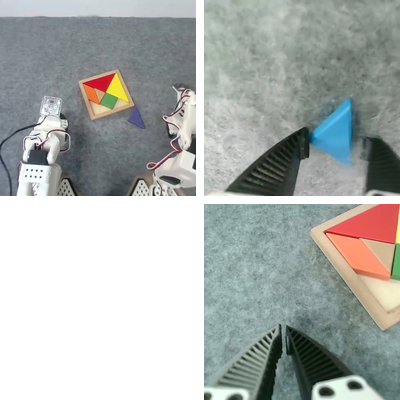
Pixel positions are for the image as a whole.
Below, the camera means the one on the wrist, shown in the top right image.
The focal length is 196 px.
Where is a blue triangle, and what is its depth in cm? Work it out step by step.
Position in the image: (334, 131)
Edges: (313, 131), (352, 132)
Size in pixels = sqrt((352 - 313)**2 + (132 - 131)**2) = 39 px
True size ~ 2.2 cm
Depth = focal length * true size / size in pixels = 196 * 2.2 / 39 = 11.1 cm
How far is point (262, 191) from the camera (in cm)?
8.0
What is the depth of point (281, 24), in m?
0.084
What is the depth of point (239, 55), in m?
0.095
